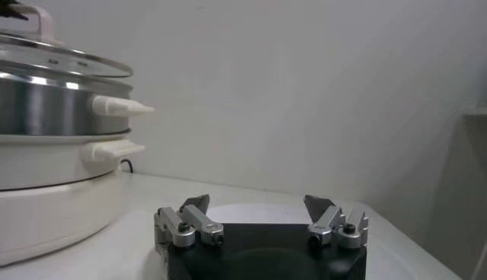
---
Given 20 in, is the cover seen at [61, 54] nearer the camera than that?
Yes
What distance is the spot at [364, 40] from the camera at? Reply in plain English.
The spot at [364, 40] has a depth from the camera of 23.9 in.
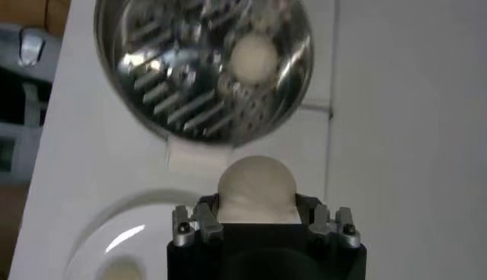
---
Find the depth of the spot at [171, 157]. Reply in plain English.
The spot at [171, 157] appears at a camera distance of 12.8 in.
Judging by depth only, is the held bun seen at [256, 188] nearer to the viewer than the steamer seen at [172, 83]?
Yes
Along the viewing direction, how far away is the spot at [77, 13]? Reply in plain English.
Along the camera's viewing axis, the spot at [77, 13] is 19.6 in out.
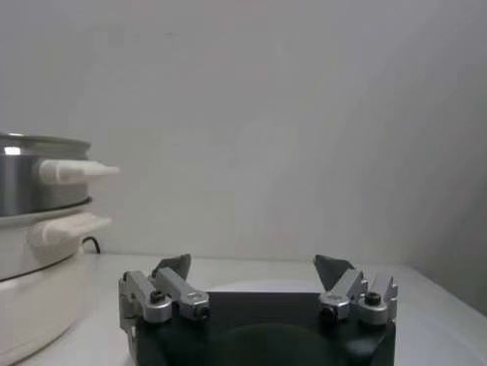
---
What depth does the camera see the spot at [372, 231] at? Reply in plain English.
In camera coordinates, the spot at [372, 231] has a depth of 25.5 in.
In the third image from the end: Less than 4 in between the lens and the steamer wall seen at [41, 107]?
No
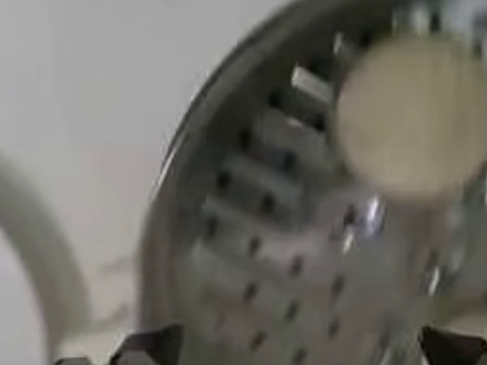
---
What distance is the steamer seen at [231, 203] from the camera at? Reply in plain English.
The steamer seen at [231, 203] is at a depth of 12.4 in.
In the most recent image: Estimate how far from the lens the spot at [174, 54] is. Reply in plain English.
The distance between the lens and the spot at [174, 54] is 17.4 in.
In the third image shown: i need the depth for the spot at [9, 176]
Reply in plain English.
Measured from the camera, the spot at [9, 176] is 11.1 in away.
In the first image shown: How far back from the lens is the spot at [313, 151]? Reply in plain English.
The spot at [313, 151] has a depth from the camera of 25.6 in.
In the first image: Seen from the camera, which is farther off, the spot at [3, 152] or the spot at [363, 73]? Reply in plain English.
Seen from the camera, of the spot at [3, 152] and the spot at [363, 73] the further one is the spot at [363, 73].
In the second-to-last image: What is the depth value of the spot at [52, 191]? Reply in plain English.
The distance from the camera to the spot at [52, 191] is 12.5 in.
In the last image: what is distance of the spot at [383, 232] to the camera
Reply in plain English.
The spot at [383, 232] is at a depth of 12.7 in.
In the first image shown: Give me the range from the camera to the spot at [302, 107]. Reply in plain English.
The image puts the spot at [302, 107] at a depth of 25.2 in.
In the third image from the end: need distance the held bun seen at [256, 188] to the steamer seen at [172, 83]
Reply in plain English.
The segment joining the held bun seen at [256, 188] and the steamer seen at [172, 83] has a length of 9.7 in.
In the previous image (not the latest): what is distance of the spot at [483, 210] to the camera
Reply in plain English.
Relative to the camera, the spot at [483, 210] sits at a depth of 24.7 in.
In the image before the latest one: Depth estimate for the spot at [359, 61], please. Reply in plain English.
The depth at the spot at [359, 61] is 24.4 in.
